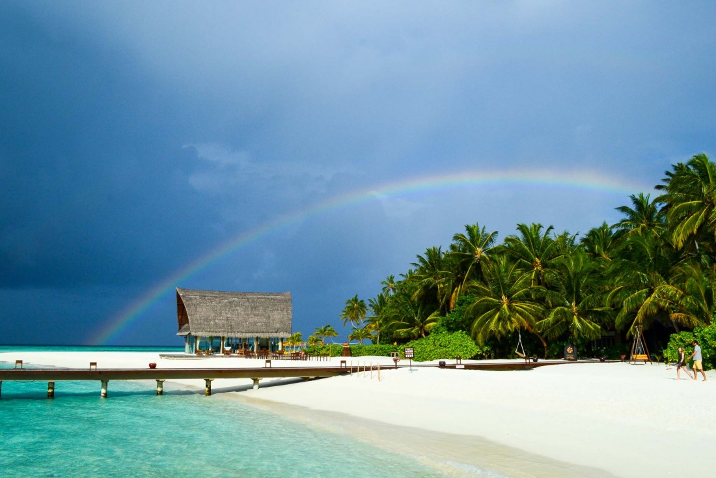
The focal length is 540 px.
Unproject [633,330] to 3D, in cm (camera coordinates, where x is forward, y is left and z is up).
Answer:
(2912, -1476, -491)

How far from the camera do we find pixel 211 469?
11102 mm

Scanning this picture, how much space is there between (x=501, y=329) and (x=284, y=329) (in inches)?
884

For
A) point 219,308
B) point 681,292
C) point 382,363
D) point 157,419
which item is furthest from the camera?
point 219,308

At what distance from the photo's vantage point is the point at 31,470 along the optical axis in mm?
11539

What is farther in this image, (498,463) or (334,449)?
(334,449)

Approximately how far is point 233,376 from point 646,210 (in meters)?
30.7

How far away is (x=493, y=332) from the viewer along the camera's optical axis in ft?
114

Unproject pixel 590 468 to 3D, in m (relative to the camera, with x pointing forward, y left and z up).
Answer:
(9.59, -4.12, -4.06)

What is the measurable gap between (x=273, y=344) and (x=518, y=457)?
4276 cm

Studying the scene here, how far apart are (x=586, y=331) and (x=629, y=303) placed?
5870mm

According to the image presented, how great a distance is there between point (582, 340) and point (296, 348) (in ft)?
106

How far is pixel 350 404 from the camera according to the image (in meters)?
18.9

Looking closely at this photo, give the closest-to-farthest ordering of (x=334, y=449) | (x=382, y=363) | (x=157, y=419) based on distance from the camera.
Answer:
1. (x=334, y=449)
2. (x=157, y=419)
3. (x=382, y=363)

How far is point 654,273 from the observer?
27.2 metres

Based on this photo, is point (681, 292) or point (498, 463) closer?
point (498, 463)

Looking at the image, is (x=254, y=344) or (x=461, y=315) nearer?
(x=461, y=315)

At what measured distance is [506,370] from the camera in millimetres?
25859

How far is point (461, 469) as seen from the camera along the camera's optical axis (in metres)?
10.0

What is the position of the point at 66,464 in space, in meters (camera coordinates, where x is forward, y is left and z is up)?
(12.00, 6.44, -4.99)

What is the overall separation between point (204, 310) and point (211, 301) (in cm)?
110

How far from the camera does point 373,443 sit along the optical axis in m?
12.9

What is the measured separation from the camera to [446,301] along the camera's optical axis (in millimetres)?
41375
